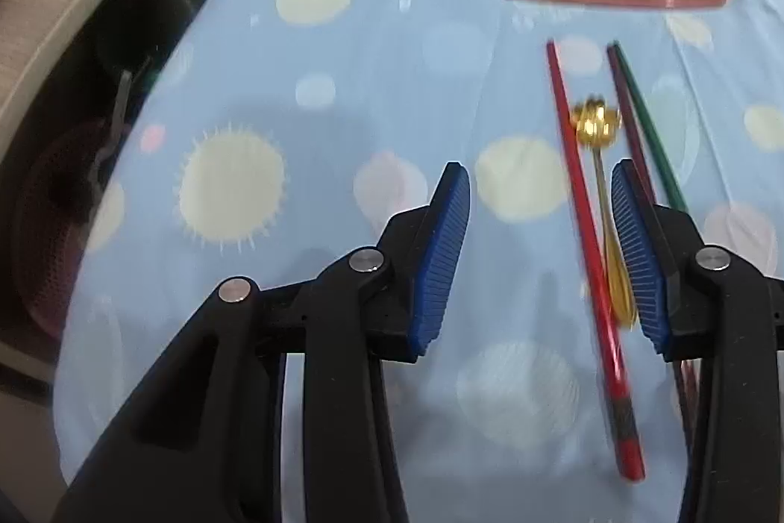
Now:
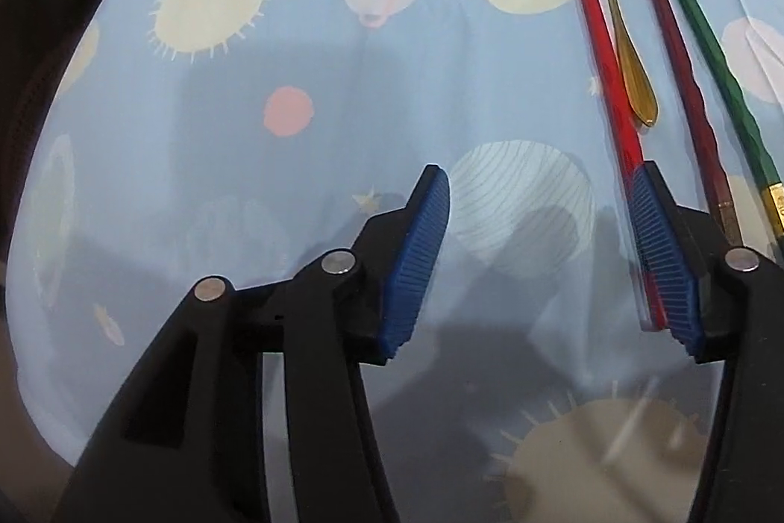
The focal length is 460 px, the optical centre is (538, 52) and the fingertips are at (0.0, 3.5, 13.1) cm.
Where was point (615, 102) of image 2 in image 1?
[601, 306]
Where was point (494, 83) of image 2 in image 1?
[494, 290]
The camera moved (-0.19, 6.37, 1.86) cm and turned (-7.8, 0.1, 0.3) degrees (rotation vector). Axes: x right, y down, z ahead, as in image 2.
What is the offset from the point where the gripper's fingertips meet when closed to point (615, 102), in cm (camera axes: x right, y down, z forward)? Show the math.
Same point in image 1: (601, 306)
Lens distortion: too large to triangulate
Depth by eye: about 16.5 cm
Right of the camera = (x - centre x) * depth / focal length = (615 - 538) * 16.5 / 460 = 2.8 cm
Down from the camera = (y - centre y) * depth / focal length = (102 - 52) * 16.5 / 460 = 1.8 cm
From the fingertips = (right, down, depth) - fingertips = (2.8, 1.8, 16.5) - (0.0, 3.5, 13.1) = (2.8, -1.7, 3.4) cm
Would the fingertips close on that exact spot? no
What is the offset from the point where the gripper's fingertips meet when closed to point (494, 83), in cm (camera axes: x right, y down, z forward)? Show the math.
Same point in image 1: (494, 290)
Lens distortion: too large to triangulate
Depth by eye: about 16.6 cm
Right of the camera = (x - centre x) * depth / focal length = (494 - 538) * 16.6 / 460 = -1.6 cm
Down from the camera = (y - centre y) * depth / focal length = (83 - 52) * 16.6 / 460 = 1.1 cm
From the fingertips = (right, down, depth) - fingertips = (-1.6, 1.1, 16.6) - (0.0, 3.5, 13.1) = (-1.6, -2.4, 3.5) cm
Would the fingertips close on that exact spot? no
